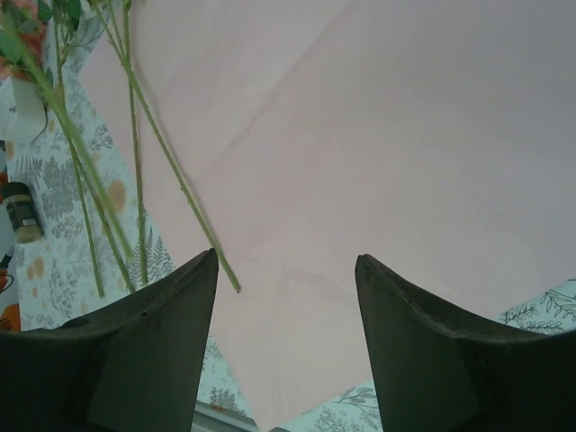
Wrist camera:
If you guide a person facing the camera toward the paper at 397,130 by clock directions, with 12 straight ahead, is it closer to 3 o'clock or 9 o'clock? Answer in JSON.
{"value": "9 o'clock"}
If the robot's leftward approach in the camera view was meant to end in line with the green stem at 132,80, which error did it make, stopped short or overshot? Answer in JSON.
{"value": "stopped short"}
